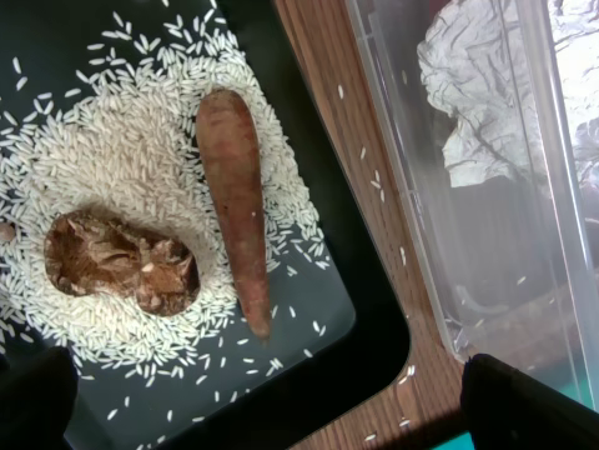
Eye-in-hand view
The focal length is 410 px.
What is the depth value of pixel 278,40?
Approx. 16.4 cm

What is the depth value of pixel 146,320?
Approx. 19.6 cm

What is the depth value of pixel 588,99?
Approx. 20.8 cm

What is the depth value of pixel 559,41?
Approx. 19.8 cm

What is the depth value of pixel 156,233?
Approx. 18.6 cm

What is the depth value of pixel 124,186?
Approx. 18.2 cm

